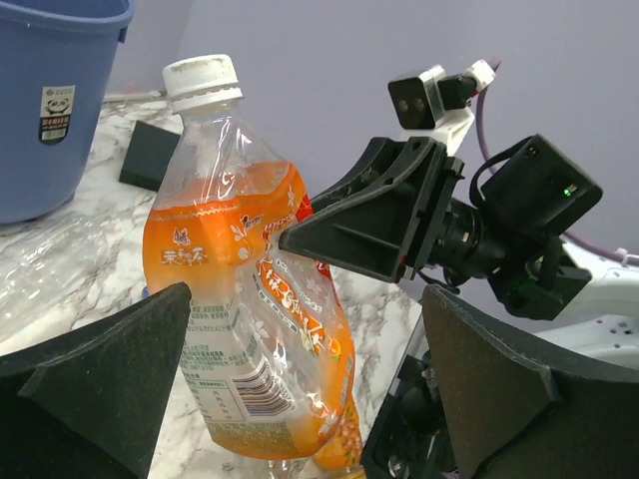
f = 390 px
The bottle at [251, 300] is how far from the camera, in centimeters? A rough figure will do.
Maybe 17 cm.
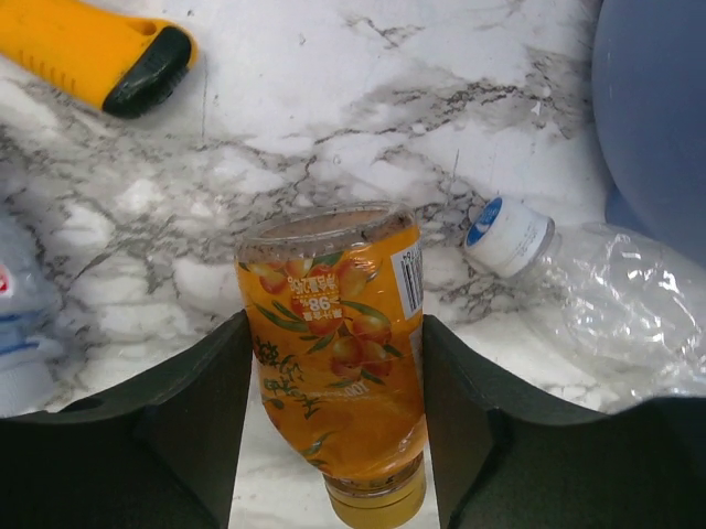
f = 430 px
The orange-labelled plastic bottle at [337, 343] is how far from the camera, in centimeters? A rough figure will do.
Maybe 12 cm.
